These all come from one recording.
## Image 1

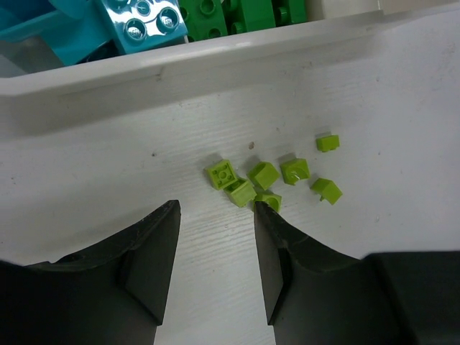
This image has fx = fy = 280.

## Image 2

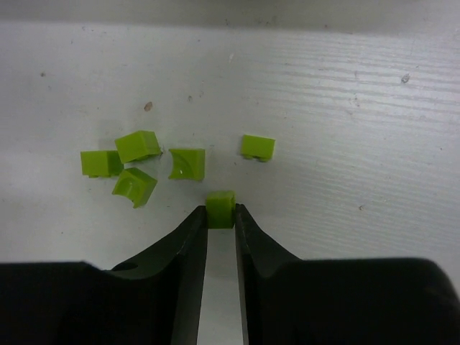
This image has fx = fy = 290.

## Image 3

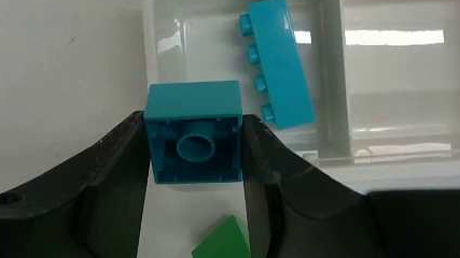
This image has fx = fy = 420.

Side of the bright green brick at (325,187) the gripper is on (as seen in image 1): left
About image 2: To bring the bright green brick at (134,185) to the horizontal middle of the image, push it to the right.
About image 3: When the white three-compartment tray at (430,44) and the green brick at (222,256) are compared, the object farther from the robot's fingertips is the white three-compartment tray.
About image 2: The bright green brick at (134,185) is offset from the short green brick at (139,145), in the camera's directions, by 0.5 cm to the left, 2.0 cm down and 0.8 cm forward.
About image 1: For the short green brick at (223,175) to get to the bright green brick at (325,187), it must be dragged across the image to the right.
